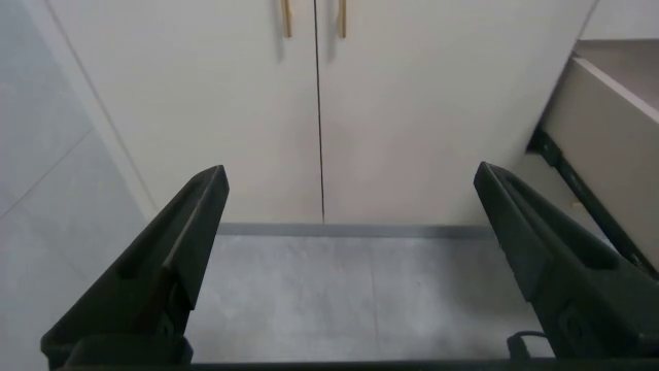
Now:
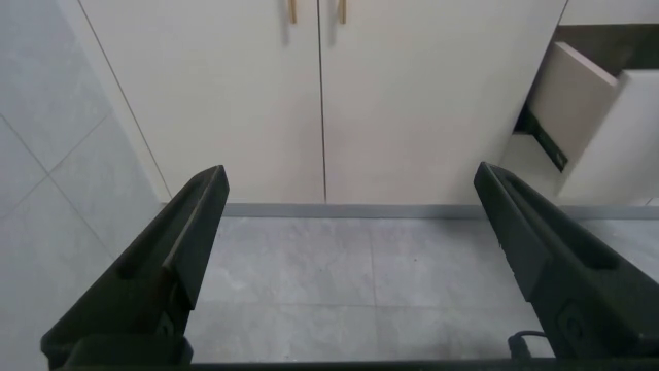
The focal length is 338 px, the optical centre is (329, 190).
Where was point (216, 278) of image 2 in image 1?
[207, 303]
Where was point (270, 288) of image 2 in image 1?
[264, 314]
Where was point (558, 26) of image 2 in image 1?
[579, 40]
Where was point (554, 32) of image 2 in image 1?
[574, 46]
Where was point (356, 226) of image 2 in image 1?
[356, 245]
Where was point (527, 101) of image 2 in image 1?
[543, 118]
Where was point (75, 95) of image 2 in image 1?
[50, 113]
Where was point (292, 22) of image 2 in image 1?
[287, 36]
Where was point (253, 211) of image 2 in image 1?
[248, 229]
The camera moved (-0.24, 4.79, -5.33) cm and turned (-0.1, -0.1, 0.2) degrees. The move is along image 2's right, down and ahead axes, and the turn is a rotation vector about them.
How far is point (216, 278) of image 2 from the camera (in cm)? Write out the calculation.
Match in image 1: (207, 303)
Lens distortion: small
Without the rotation = (207, 303) rotated by (0.1, 0.1, -0.2) degrees = (208, 303)
Shift in y = 303 − 278 = 25 px
Pixels from centre = 303 − 190 = 113 px
Depth = (focal length × move down − pixels from centre × move ahead) ÷ shift = (338 × 4.79 − 113 × (-5.33)) ÷ 25 = (1619.02 − (-602.29)) ÷ 25 = 2221.31 ÷ 25 = 88.9 cm
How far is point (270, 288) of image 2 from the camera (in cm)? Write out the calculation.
Match in image 1: (264, 314)
Lens distortion: small
Without the rotation = (264, 314) rotated by (0.1, 0.1, -0.2) degrees = (265, 314)
Shift in y = 314 − 288 = 26 px
Pixels from centre = 314 − 190 = 124 px
Depth = (focal length × move down − pixels from centre × move ahead) ÷ shift = (338 × 4.79 − 124 × (-5.33)) ÷ 26 = (1619.02 − (-660.92)) ÷ 26 = 2279.94 ÷ 26 = 87.7 cm
